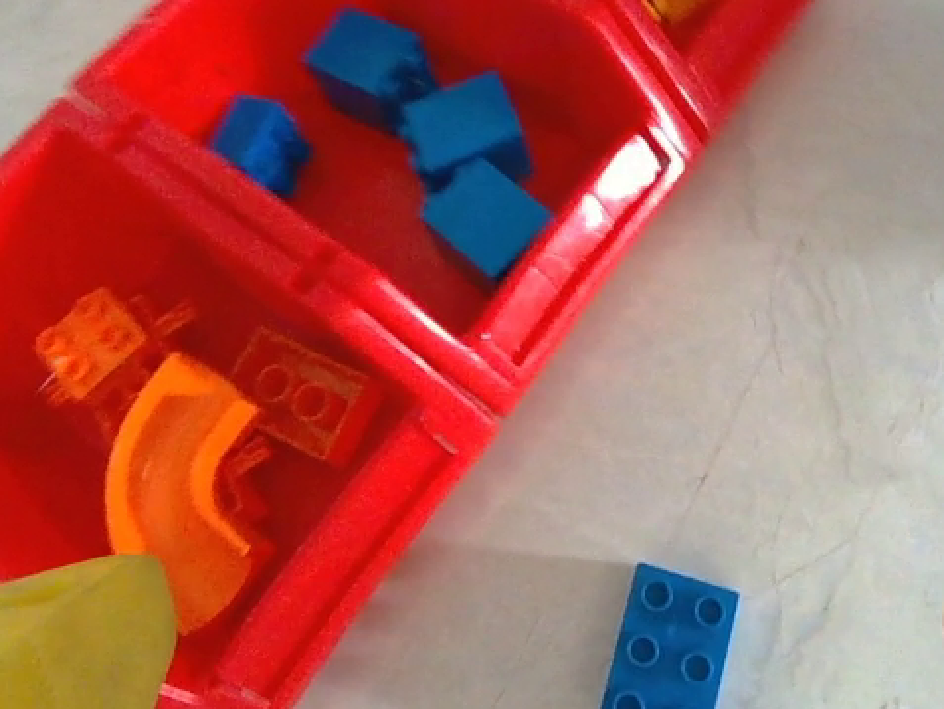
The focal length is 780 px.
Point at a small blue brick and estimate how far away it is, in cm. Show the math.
Pixel: (367, 62)
Opposite edges: (334, 104), (408, 30)
Span in the image = √((408 − 334)² + (104 − 30)²) = 105 px
Real span ≈ 4.5 cm
Distance from the camera = focal length × real span ÷ span in the image = 780 × 4.5 ÷ 105 = 33.4 cm
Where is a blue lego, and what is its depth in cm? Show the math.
Pixel: (661, 696)
Opposite edges: (617, 649), (720, 675)
Span in the image = √((720 − 617)² + (675 − 649)²) = 106 px
Real span ≈ 3.0 cm
Distance from the camera = focal length × real span ÷ span in the image = 780 × 3.0 ÷ 106 = 22.1 cm
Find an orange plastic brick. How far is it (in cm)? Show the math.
Pixel: (317, 401)
Opposite edges: (280, 438), (322, 355)
Span in the image = √((322 − 280)² + (438 − 355)²) = 93 px
Real span ≈ 3.1 cm
Distance from the camera = focal length × real span ÷ span in the image = 780 × 3.1 ÷ 93 = 26.0 cm
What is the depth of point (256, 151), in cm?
30.2
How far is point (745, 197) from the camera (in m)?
0.302
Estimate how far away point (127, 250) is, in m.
0.299
